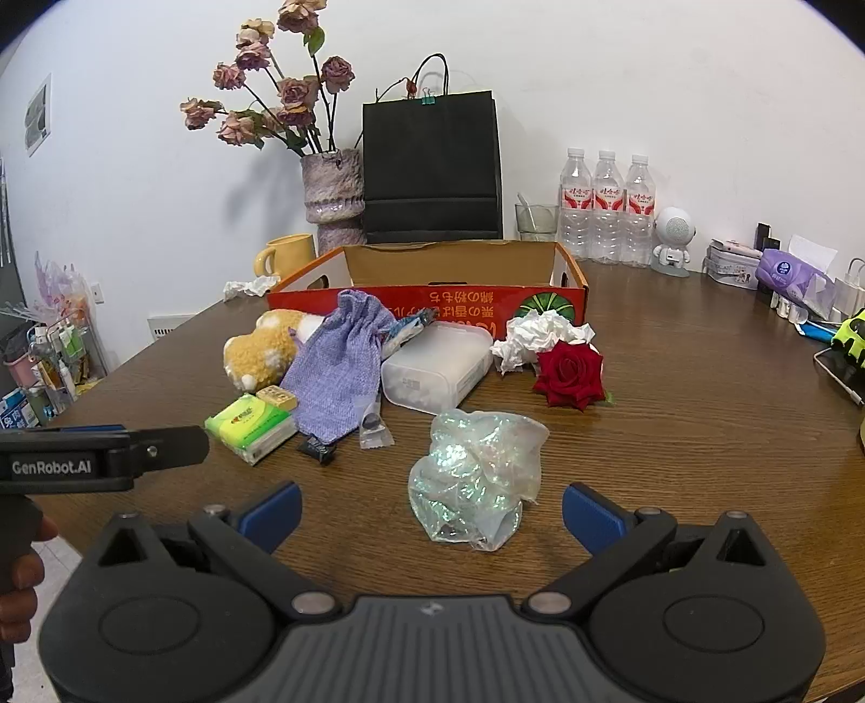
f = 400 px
Prompt: If the camera may only move in a straight line, which of the yellow plush toy or the yellow mug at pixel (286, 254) is the longer trip to bump?
Response: The yellow mug.

Prompt: Turn the picture a full 360 degrees. Is the white tissue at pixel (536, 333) now to the right or left of the yellow plush toy?
Response: Right.

Prompt: Measuring each object's horizontal distance from the right edge of the image, which is farther, the yellow mug or the white tissue?
Response: The yellow mug.

Prompt: If an editor dragged the two together until they overlapped, respecting occlusion by depth, which of the yellow mug or the yellow plush toy would stay fully visible?
Response: The yellow plush toy.

